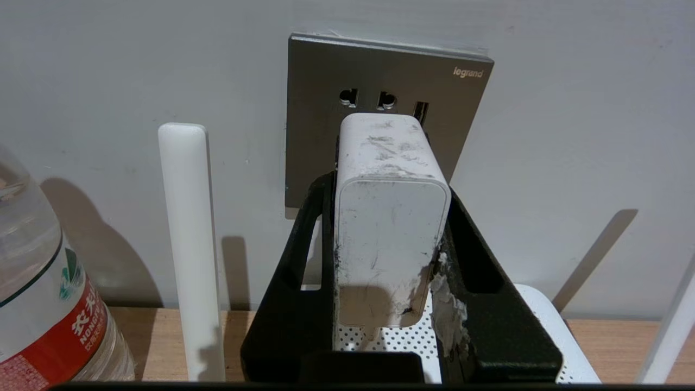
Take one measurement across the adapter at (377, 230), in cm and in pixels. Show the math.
Actual size ~ 3.0 cm
Edge pixels: (334, 229), (443, 233)
Size in the image = sqrt((443 - 334)**2 + (233 - 229)**2) = 109 px
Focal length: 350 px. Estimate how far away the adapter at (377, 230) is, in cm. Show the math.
Depth = focal length * actual size / size in the image = 350 * 3.0 / 109 = 9.6 cm
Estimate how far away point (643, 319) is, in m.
0.297
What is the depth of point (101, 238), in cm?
21.4
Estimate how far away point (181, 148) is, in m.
0.105
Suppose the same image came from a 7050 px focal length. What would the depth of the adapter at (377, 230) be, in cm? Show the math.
Depth = focal length * actual size / size in the image = 7050 * 3.0 / 109 = 194.0 cm
